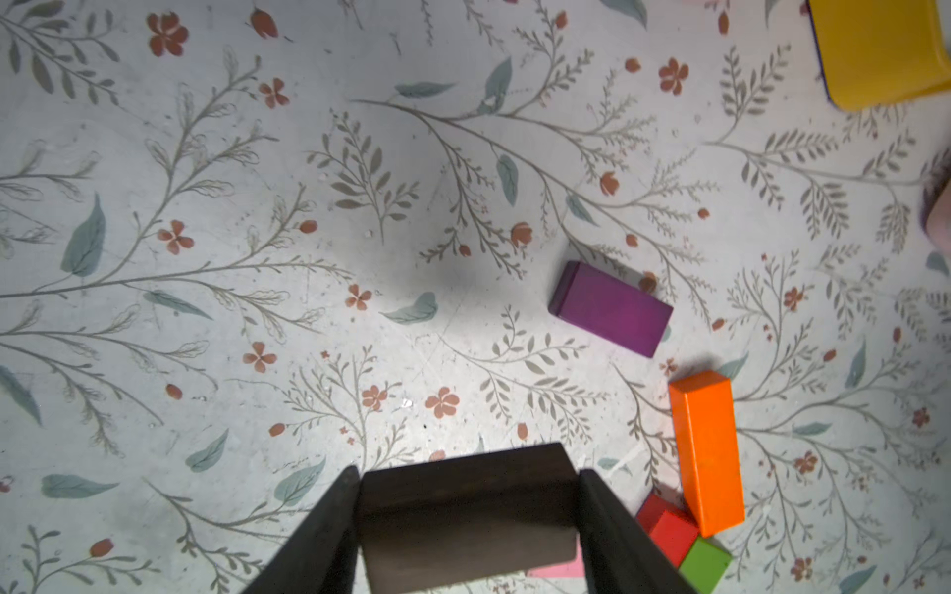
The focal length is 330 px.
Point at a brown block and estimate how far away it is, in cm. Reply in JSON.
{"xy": [457, 520], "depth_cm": 8.8}
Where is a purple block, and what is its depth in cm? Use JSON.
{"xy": [596, 302], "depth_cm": 16.9}
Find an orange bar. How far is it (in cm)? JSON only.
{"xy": [701, 394], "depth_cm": 18.4}
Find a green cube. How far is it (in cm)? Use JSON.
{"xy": [705, 566], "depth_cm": 20.0}
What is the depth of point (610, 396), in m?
0.19
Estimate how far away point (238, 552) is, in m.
0.18
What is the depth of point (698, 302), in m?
0.19
